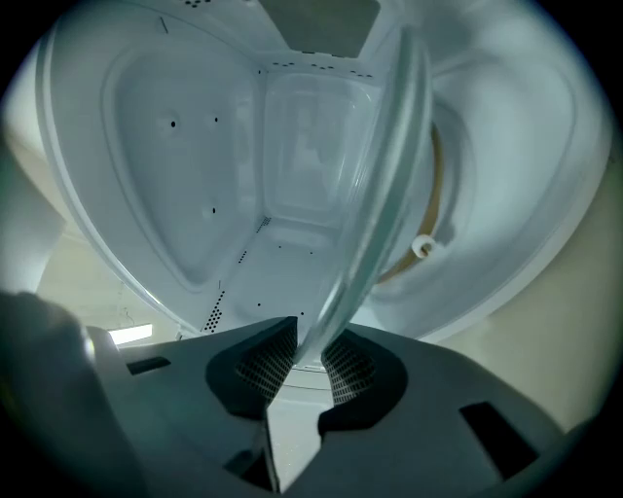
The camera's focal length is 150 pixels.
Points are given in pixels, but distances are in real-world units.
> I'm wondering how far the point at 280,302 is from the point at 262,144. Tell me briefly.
Around 26.9cm.
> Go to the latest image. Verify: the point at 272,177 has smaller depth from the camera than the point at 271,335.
No
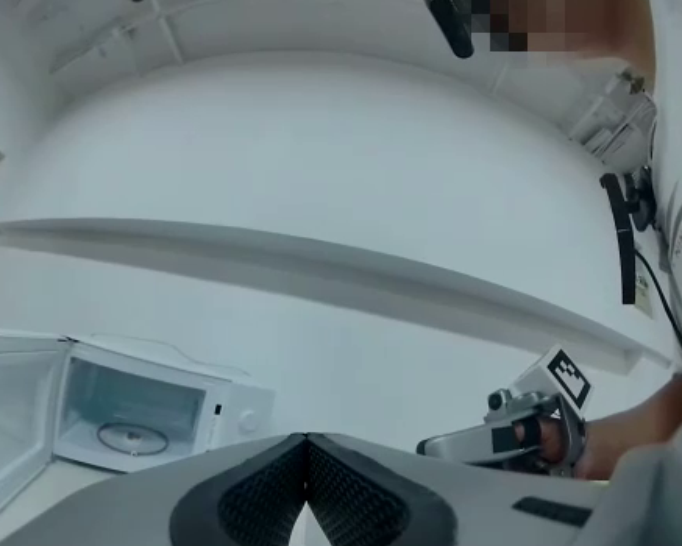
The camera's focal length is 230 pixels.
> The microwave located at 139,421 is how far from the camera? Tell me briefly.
Maybe 42.7cm.
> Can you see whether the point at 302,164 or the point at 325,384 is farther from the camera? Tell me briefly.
the point at 302,164
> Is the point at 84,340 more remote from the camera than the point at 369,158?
No
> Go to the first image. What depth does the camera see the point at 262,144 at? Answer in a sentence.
The camera is 22.7cm from the point at 262,144.
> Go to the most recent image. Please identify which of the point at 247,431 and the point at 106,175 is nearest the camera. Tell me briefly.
The point at 247,431, it seems.
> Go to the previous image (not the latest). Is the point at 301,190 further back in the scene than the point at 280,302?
Yes
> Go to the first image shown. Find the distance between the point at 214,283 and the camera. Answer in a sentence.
I'd say 17.2cm.
